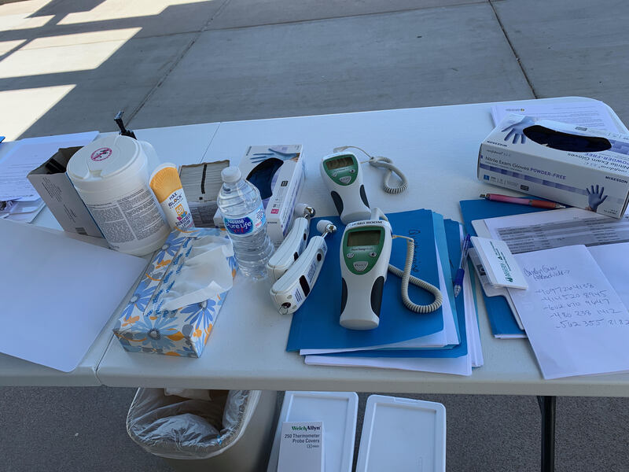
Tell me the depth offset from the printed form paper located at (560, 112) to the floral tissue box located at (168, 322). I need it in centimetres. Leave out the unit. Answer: -37.2
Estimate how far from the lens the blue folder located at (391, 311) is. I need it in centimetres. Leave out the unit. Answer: 96.7
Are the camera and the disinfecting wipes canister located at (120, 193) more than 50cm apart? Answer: yes
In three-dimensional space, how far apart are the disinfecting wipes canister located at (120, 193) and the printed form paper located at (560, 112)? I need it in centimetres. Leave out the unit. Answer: 90.0
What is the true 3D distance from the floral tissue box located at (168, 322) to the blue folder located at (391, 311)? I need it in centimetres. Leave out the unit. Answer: 33.7
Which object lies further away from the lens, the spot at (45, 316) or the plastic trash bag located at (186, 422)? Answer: plastic trash bag located at (186, 422)
